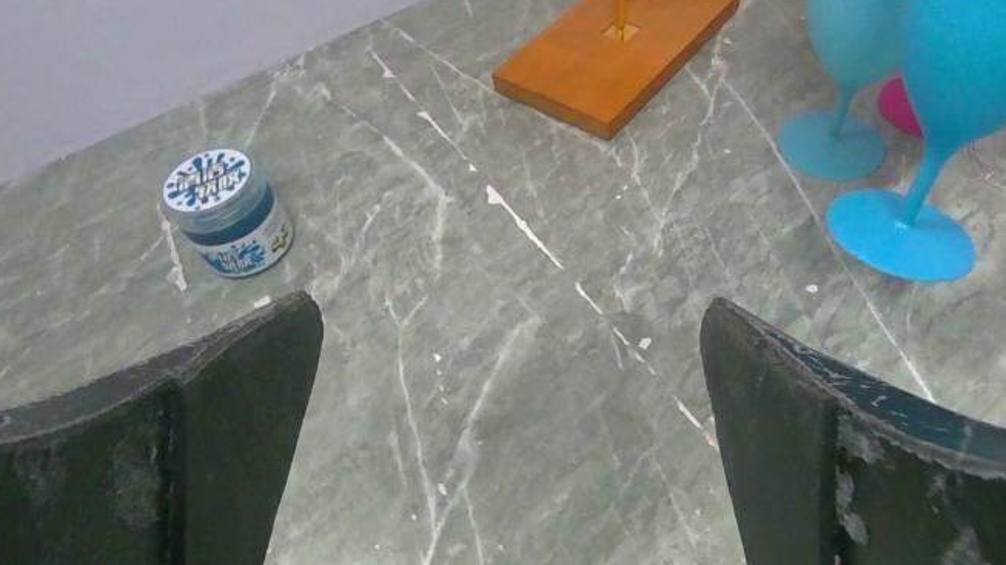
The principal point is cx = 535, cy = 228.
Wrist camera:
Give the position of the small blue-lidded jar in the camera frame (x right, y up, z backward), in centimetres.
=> (-20.6, 2.2, -42.9)
